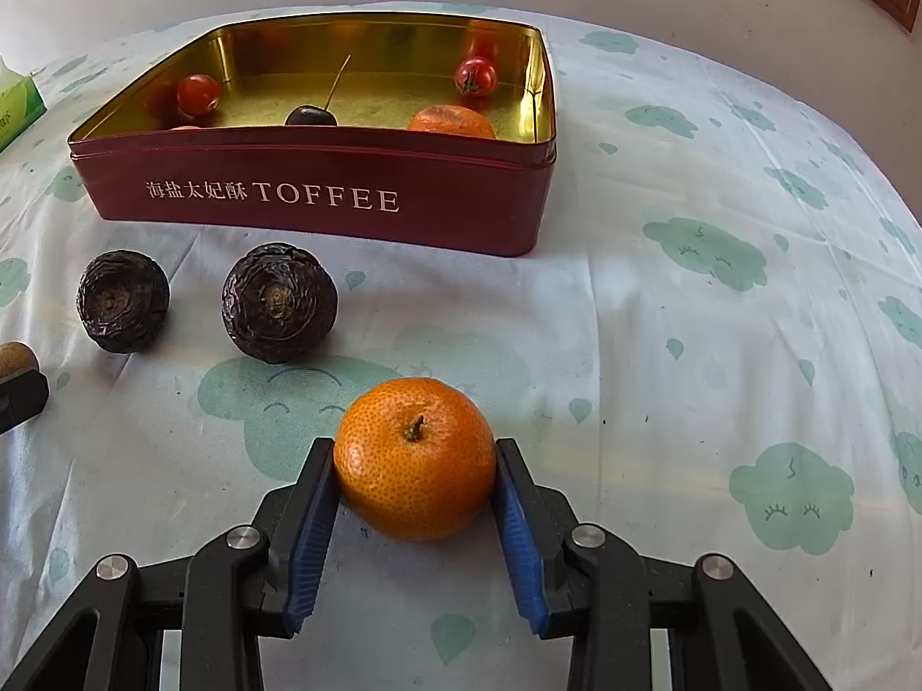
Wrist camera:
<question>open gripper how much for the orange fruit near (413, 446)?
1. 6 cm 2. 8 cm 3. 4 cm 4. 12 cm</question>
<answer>3</answer>
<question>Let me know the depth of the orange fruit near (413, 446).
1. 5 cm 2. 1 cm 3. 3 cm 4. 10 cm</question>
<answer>4</answer>
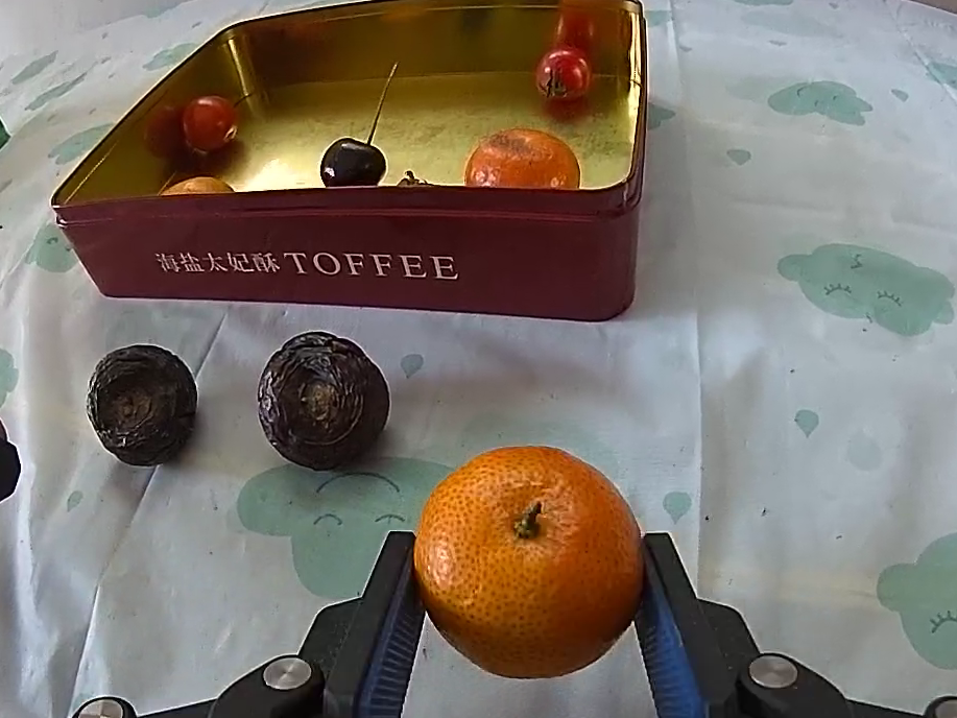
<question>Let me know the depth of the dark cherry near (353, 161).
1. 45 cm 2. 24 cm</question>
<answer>2</answer>
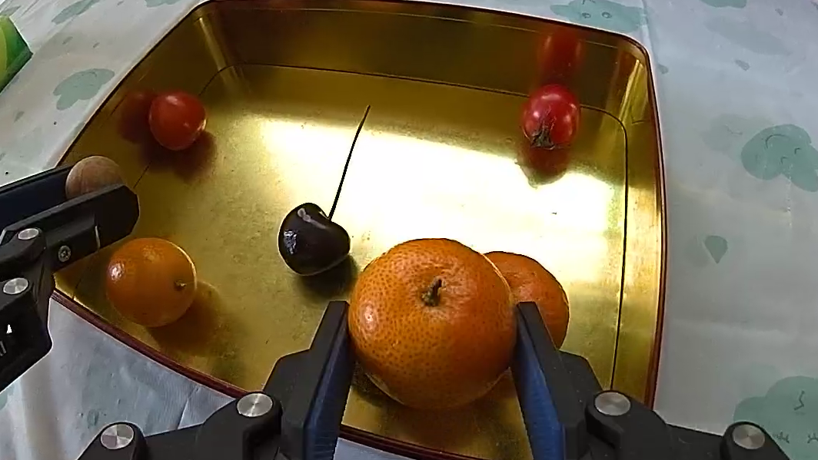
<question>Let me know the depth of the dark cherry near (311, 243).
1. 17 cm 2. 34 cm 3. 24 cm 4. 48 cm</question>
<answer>1</answer>
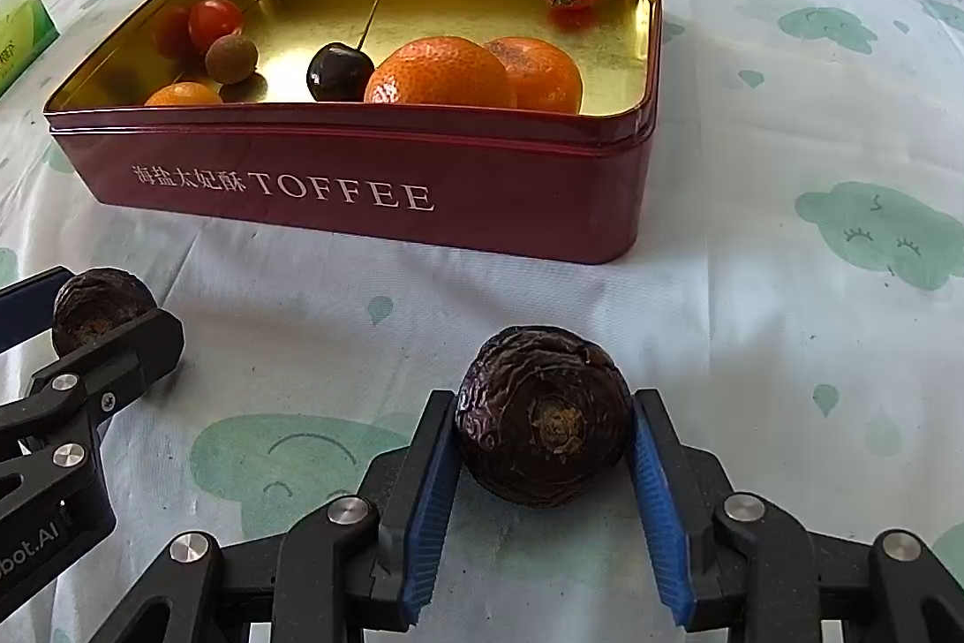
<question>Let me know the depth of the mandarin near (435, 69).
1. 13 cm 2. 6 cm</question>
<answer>1</answer>
